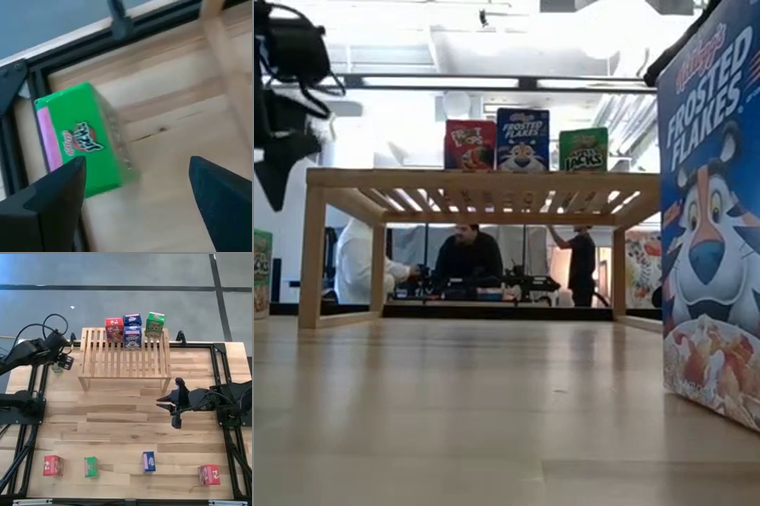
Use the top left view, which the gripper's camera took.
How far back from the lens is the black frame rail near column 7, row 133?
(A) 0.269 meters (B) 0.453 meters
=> (A)
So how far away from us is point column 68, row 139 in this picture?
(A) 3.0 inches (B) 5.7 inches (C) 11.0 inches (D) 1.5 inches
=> (B)
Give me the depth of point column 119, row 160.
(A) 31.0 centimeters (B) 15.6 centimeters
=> (B)
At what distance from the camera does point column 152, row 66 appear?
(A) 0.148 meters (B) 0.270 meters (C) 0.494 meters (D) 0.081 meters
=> (B)
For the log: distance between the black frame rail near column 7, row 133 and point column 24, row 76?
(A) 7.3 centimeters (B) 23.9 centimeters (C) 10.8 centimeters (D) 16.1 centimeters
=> (A)
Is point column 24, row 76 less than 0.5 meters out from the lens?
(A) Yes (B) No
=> (A)
